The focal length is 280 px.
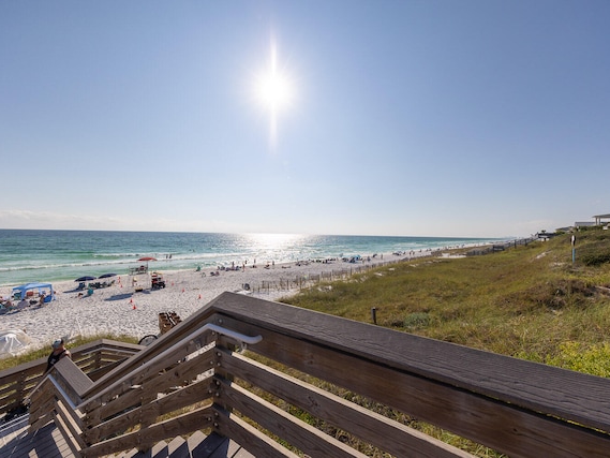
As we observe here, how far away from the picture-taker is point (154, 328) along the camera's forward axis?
1463cm

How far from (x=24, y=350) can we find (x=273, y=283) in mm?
19020

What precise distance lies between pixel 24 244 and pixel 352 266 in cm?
7921

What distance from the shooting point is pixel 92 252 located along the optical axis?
57147 millimetres

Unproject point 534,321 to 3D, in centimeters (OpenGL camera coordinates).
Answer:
(520, -211, -658)

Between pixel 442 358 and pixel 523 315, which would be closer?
pixel 442 358

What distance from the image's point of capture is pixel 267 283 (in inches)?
1119

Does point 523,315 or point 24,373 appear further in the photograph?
point 523,315

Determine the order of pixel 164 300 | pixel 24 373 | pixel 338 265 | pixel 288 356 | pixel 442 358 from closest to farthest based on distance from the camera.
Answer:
pixel 442 358
pixel 288 356
pixel 24 373
pixel 164 300
pixel 338 265

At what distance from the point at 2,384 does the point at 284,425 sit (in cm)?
617

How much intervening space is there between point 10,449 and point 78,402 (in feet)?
9.88

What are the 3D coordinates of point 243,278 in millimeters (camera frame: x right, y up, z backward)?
(-7338, -5939, -33222)

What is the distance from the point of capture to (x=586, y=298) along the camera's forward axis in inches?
294

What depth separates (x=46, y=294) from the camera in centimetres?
2239

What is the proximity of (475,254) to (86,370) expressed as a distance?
43.1 meters

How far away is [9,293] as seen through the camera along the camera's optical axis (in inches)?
942

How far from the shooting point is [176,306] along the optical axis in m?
19.8

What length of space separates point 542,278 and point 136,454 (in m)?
13.0

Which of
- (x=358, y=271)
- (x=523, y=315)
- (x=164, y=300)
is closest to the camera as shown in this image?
(x=523, y=315)

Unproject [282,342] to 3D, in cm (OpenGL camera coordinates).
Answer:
(-13, -63, -154)

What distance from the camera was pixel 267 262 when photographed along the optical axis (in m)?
53.9

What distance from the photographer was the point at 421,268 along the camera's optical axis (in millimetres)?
26093

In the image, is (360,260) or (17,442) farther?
(360,260)
